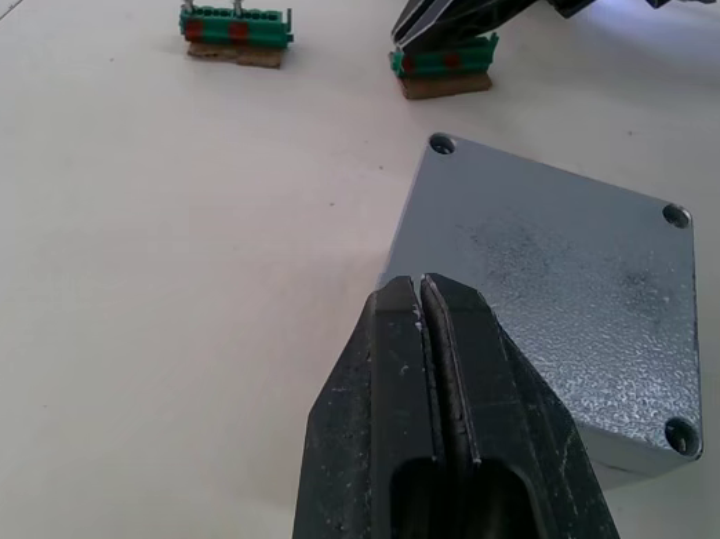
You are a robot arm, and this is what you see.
From this vantage point, how far off is point (235,57)?
22.2 centimetres

I'd like the distance from the camera to the box @ (560,292).
12.5 centimetres

Does point (570,265) fall at a range of less than 20 centimetres from the camera?
yes

how far between the box @ (560,292) and point (570,265)
0.9 centimetres

depth from camera for point (342,386)
6.8 centimetres

Point (218,485) is less than 5.8 centimetres from camera, true?
no

